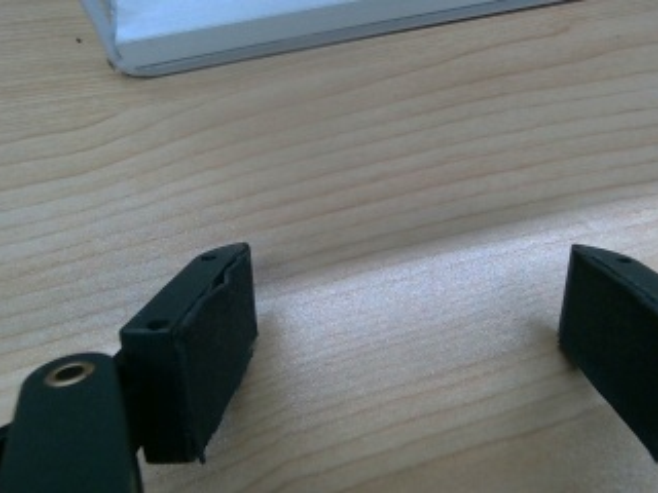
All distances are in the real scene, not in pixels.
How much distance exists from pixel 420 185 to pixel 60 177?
103 millimetres

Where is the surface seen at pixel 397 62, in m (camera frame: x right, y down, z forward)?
(0.024, -0.063, 0.150)

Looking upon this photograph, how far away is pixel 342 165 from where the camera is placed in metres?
0.13

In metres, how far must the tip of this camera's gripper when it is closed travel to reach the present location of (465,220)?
0.02

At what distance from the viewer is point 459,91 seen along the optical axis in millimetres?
141

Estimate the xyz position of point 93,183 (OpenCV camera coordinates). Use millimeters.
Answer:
(-67, -18, 133)

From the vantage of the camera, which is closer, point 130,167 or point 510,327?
point 510,327

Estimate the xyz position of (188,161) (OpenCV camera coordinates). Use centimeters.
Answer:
(-4.1, -2.5, 13.5)

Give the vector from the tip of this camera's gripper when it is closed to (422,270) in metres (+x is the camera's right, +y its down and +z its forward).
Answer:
(0.005, -0.002, -0.001)

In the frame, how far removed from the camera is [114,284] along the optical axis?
11.6 cm

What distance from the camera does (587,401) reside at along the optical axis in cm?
9.3

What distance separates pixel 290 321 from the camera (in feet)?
0.35

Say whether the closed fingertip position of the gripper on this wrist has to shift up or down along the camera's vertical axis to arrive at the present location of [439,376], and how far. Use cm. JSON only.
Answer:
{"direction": "down", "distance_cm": 2.2}

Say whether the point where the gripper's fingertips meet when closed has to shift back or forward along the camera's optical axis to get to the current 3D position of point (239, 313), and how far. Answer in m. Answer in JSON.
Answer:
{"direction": "back", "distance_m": 0.027}

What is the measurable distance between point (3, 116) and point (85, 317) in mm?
82

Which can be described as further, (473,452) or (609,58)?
(609,58)

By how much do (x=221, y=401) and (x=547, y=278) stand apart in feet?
0.27

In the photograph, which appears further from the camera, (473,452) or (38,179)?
(38,179)

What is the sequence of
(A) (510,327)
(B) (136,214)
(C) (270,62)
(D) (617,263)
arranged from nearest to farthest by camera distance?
(D) (617,263)
(A) (510,327)
(B) (136,214)
(C) (270,62)

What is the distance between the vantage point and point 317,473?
9.1 centimetres

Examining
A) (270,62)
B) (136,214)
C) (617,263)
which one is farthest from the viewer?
(270,62)

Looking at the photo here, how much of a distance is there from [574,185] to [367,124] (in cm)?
6.3

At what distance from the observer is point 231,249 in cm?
9.1

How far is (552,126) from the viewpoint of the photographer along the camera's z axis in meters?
0.13

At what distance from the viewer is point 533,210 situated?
0.12 metres

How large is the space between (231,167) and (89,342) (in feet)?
0.19

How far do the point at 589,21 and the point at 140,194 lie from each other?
0.16 meters
